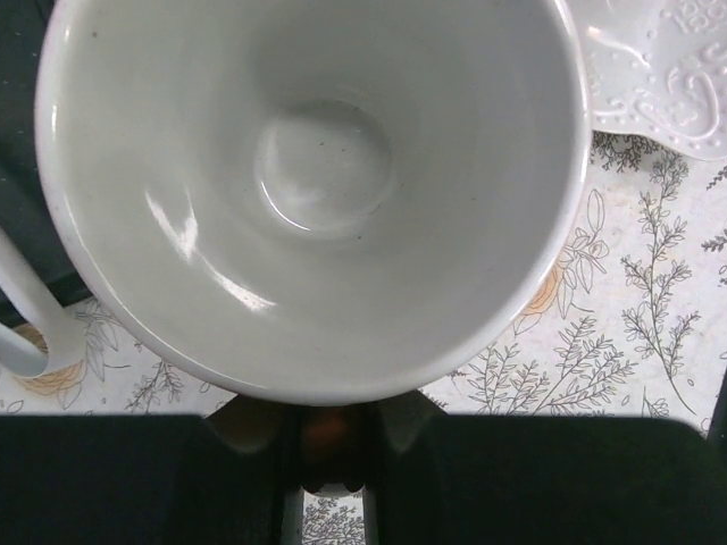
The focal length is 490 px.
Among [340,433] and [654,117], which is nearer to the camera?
[340,433]

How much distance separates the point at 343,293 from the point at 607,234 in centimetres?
18.3

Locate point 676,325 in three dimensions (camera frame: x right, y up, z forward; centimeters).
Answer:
(15.5, -2.6, 24.6)

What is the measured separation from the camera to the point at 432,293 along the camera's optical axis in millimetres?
96

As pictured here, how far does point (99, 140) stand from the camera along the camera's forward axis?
89 millimetres

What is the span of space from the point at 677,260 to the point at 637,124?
7.2 centimetres

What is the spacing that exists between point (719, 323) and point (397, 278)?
0.223 m

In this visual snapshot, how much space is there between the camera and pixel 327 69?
4.76 inches

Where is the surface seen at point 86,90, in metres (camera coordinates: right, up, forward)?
(-0.050, 0.033, 0.085)

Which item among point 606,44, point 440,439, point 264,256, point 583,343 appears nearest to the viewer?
point 440,439

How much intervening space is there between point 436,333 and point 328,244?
0.047 meters

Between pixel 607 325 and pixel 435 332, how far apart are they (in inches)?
7.51

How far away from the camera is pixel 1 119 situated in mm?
226

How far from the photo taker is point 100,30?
0.084m

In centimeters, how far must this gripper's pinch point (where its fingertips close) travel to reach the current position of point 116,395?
15.2

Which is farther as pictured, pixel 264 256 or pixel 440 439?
pixel 264 256

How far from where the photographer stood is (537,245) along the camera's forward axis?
0.084 meters

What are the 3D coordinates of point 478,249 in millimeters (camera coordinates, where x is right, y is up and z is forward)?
(22, 4, 95)

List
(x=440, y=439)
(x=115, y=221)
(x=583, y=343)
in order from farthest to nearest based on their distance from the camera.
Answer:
(x=583, y=343), (x=115, y=221), (x=440, y=439)

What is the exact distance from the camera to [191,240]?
0.105m

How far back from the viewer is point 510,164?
94 millimetres

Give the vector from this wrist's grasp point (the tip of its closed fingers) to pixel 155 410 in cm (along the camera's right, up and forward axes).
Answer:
(-9.6, -4.9, 9.0)

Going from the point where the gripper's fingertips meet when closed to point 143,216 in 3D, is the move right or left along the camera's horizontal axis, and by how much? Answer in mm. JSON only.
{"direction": "left", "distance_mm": 36}

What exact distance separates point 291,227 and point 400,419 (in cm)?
6.6

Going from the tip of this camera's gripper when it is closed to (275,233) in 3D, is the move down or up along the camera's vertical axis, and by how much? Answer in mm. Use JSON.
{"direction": "up", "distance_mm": 30}

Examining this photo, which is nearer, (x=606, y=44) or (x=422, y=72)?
(x=422, y=72)

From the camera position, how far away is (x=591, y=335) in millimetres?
245
